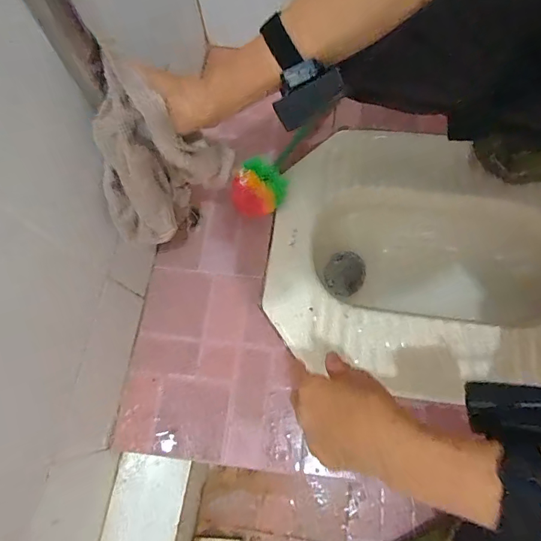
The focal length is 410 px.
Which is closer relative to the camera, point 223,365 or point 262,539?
point 223,365

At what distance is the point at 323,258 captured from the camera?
806 mm

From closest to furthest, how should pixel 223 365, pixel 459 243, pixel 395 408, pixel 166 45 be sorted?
pixel 395 408
pixel 223 365
pixel 459 243
pixel 166 45

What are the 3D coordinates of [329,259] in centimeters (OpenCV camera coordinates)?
(11.9, -2.6, 80.3)

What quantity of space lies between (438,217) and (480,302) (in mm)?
150

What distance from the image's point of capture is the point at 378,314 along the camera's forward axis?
0.580m

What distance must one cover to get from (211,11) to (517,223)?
62.1cm

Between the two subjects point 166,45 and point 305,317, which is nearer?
point 305,317

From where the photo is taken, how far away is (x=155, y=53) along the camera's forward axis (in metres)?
0.742

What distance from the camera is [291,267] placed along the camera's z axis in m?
0.617

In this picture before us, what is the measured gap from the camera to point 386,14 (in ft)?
1.056

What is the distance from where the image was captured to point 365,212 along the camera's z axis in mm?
707

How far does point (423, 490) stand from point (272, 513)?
1.651ft

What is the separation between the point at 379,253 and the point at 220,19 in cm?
50.3

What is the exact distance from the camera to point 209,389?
0.576m

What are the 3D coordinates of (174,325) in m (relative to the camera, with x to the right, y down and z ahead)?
(-0.137, 0.076, 0.605)

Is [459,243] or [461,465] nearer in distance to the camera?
[461,465]

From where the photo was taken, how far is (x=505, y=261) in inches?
24.70

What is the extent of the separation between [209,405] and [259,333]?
0.382 feet

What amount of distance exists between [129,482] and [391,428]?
0.455 meters

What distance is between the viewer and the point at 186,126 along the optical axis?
1.276 ft

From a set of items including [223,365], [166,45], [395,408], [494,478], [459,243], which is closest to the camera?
[494,478]

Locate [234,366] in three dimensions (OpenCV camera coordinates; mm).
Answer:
(-49, 130, 587)
